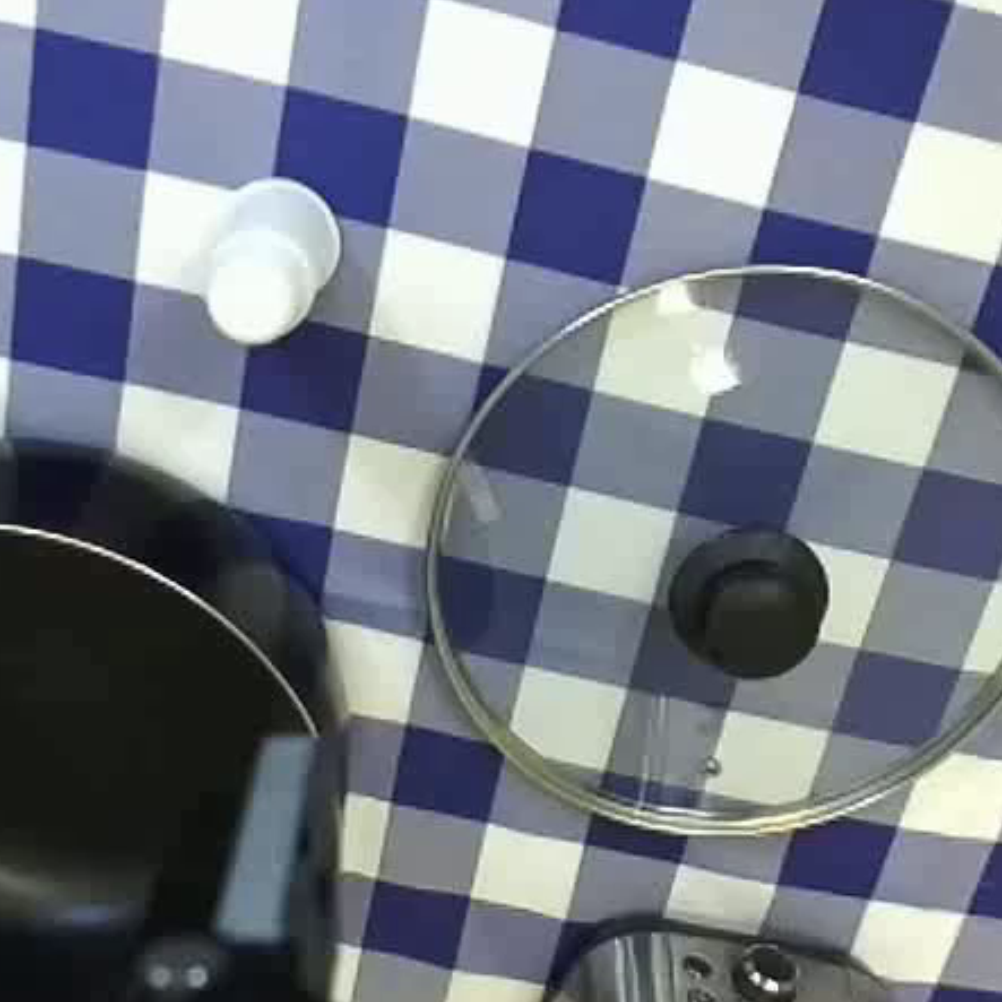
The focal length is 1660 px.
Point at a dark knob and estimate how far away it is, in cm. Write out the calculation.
Position in the image: (747, 584)
Edges: (747, 530), (747, 677)
Apparent size = 677 − 530 = 147 px
Physical size ≈ 5.5 cm
Distance = focal length × physical size / apparent size = 1660 × 5.5 / 147 = 62.1 cm
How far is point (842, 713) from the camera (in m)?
0.689
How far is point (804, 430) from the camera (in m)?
0.629
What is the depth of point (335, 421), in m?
0.632
